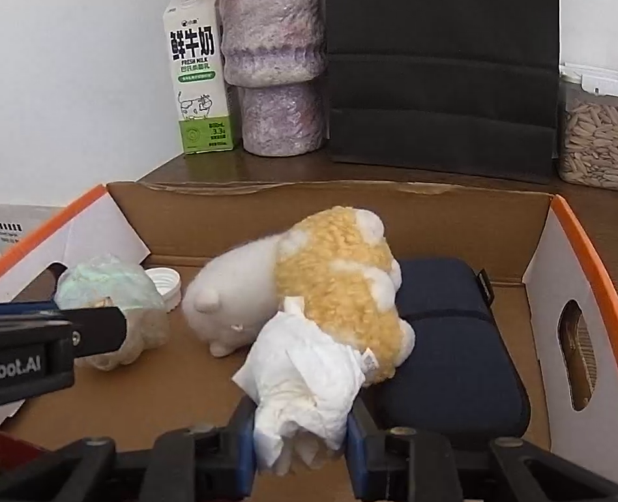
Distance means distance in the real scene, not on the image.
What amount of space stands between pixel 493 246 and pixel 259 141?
1.234 ft

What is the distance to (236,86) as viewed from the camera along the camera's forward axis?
566mm

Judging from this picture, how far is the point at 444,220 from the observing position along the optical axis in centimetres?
30.6

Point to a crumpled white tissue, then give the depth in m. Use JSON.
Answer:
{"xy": [308, 384], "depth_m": 0.123}

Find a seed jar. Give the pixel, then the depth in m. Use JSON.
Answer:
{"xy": [602, 130], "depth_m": 0.440}

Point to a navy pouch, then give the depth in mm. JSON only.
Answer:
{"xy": [452, 339], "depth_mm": 226}

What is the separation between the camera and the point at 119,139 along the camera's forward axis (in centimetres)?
82.2

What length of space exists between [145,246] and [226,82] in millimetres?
292

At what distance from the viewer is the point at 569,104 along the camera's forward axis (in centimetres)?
44.4

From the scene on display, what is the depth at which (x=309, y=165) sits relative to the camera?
1.870 feet

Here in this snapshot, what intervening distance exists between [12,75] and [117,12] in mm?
338

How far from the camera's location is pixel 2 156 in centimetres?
96.7

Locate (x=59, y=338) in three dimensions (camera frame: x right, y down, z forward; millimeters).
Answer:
(-67, 23, 117)

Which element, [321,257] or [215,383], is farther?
[215,383]

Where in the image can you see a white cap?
[165, 283]

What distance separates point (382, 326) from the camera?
19.9cm

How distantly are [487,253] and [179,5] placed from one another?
1.646 ft

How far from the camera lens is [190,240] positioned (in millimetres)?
361

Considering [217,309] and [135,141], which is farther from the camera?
[135,141]

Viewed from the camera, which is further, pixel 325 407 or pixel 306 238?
pixel 306 238

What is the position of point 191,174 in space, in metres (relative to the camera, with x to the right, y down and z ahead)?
(-0.143, -0.095, 0.580)
